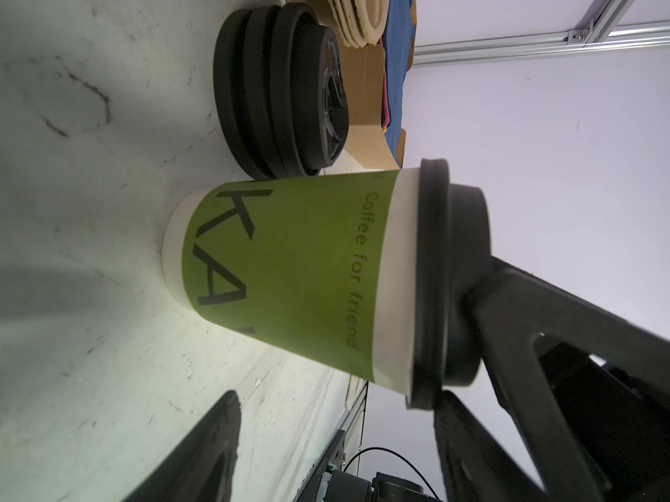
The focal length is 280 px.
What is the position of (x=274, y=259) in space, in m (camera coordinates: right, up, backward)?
(-0.021, -0.003, -0.097)

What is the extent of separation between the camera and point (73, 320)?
3.73 inches

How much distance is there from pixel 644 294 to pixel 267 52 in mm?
774

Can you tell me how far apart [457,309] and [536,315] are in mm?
18

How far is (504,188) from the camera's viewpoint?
0.618 m

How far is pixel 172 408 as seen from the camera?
0.137 m

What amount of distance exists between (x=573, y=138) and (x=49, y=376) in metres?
0.811

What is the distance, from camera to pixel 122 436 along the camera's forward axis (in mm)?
114

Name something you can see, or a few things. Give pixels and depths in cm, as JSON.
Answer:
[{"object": "green paper cup", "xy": [294, 279], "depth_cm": 9.4}]

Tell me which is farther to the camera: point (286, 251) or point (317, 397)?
point (317, 397)

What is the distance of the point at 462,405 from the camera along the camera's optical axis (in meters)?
0.085

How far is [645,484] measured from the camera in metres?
0.072

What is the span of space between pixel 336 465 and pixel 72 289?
0.452 m

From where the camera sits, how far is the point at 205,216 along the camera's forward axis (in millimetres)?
114

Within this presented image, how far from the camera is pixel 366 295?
8.4 cm

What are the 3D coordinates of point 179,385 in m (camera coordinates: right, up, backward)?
(-0.075, -0.061, -0.139)

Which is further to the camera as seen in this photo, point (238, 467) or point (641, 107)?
point (641, 107)

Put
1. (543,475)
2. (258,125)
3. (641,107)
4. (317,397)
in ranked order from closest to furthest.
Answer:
(543,475), (258,125), (317,397), (641,107)
